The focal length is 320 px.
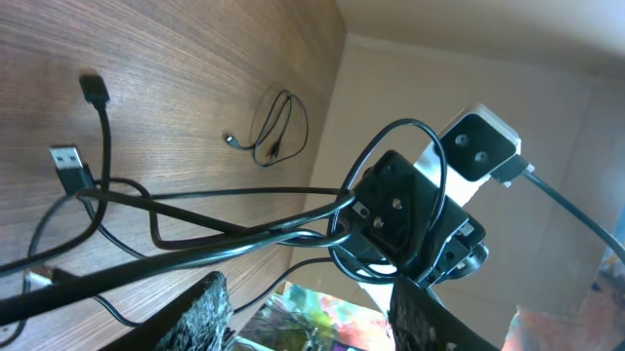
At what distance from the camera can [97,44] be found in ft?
0.760

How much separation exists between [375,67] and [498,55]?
30.7 centimetres

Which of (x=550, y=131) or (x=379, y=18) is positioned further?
(x=550, y=131)

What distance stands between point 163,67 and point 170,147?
3.29 inches

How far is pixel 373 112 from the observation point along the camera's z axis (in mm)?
904

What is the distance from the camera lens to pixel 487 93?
0.826 meters

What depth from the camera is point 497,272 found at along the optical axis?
2.826ft

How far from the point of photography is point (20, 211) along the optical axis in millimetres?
214

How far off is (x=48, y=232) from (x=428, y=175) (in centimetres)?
29.3

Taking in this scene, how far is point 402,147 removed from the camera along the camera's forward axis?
886 millimetres

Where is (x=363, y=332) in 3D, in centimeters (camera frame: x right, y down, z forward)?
(39.9, 123.7, 249.1)

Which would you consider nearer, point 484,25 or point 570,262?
point 484,25

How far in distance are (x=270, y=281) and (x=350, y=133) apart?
1.551 ft

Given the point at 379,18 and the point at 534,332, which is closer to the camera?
the point at 379,18

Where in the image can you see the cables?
(198,242)

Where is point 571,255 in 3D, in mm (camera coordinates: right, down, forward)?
(670, 206, 812)

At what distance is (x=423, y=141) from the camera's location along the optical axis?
2.850ft

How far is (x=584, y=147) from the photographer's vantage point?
78.3 centimetres
